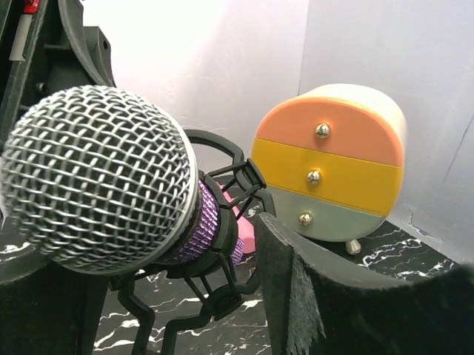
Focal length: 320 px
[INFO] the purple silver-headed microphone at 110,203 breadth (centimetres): 4.7
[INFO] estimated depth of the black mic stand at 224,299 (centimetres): 15.4
